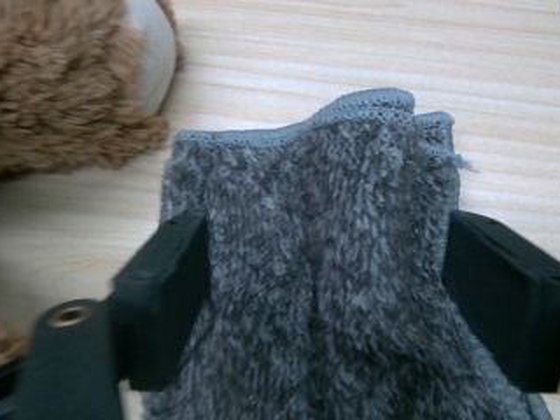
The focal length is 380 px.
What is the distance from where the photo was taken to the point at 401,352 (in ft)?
0.353

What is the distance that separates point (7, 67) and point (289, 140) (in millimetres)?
97

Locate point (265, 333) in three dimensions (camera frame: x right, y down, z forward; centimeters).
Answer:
(-0.4, 3.6, 11.0)

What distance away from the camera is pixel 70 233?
15.6cm

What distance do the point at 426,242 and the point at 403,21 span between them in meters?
0.135

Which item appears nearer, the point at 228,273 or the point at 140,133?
the point at 228,273

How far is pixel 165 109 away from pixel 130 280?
0.132 metres

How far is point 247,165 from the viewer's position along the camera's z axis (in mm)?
141

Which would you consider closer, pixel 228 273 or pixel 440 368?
pixel 440 368

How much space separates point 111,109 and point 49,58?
0.025 meters

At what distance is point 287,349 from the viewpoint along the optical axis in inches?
4.75

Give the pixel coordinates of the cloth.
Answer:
(317,263)

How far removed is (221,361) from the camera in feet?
0.350

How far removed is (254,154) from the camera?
14.6cm

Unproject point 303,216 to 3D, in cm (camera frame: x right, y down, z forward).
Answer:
(0.8, 0.2, 11.9)

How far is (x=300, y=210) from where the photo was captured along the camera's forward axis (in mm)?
121

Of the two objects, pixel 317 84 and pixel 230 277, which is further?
pixel 317 84

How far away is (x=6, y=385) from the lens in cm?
6.2
